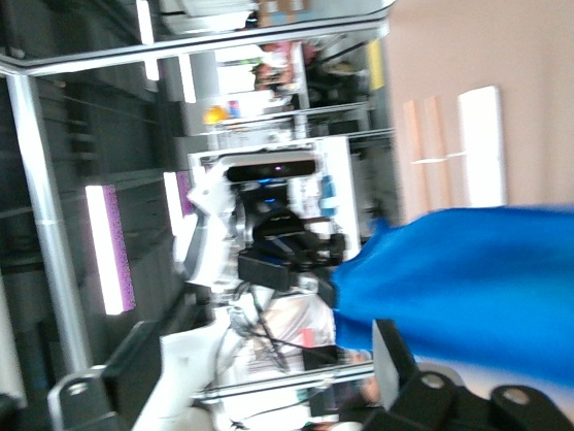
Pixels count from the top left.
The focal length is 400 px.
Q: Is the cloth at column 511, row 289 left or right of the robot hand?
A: right
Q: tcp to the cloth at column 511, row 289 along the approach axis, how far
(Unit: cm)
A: 6.9 cm
